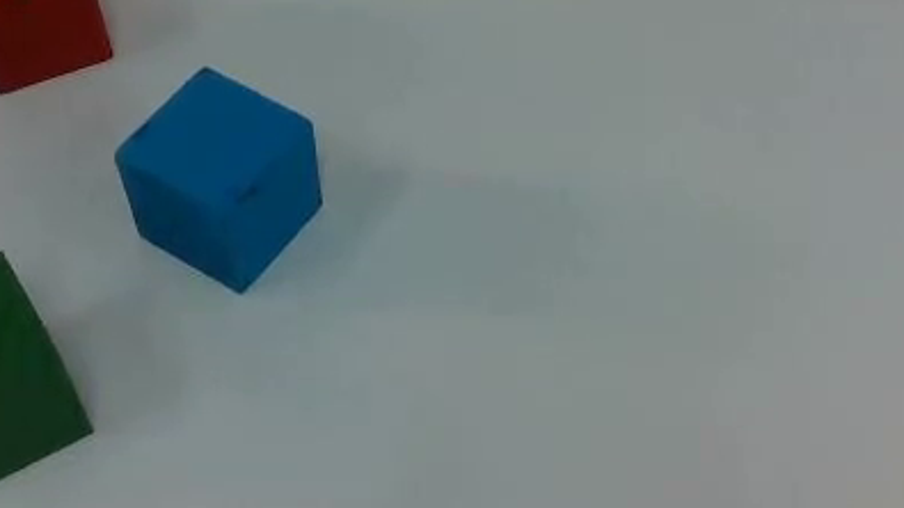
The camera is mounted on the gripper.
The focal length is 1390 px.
How wide does the blue cube measure? In cm, please. A rough figure will do.
7 cm
